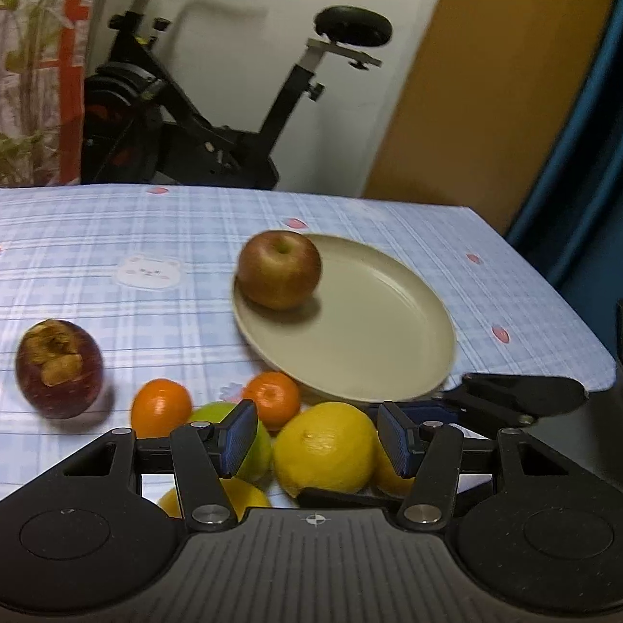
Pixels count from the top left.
Depth-wise, of the lemon and the apple, the nearer is the lemon.
Depth-wise, of the green fruit and the plate, the nearer is the green fruit.
Depth-wise, of the checked tablecloth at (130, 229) and the mangosteen, the nearer is the mangosteen.
The true width of the apple is 63mm.
